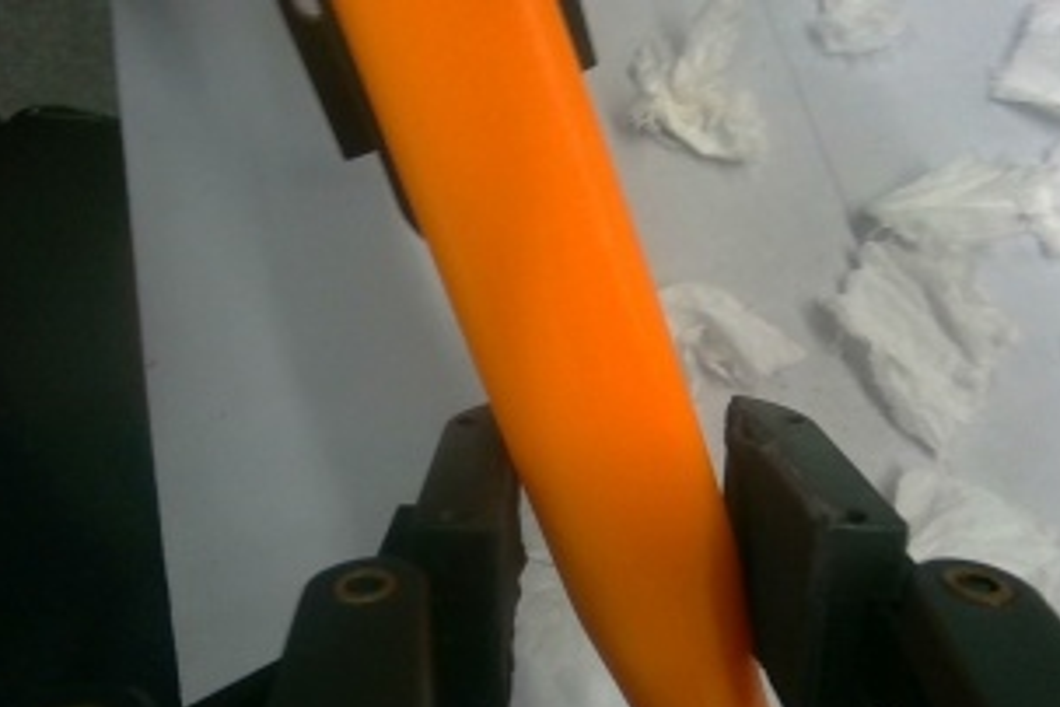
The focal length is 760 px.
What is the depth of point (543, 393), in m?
0.082
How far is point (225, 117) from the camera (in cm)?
22.3
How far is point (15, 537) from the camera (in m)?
0.192
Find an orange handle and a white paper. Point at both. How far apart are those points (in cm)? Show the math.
Orange handle: at (467, 61), depth ≈ 7.5 cm
White paper: at (694, 113), depth ≈ 22.6 cm
Offset across the image ≈ 7.5 cm
Depth offset = 22.6 − 7.5 = 15.1 cm
Straight-line distance = √(offset across the image² + depth offset²) = √(7.5² + 15.1²) = 16.9 cm
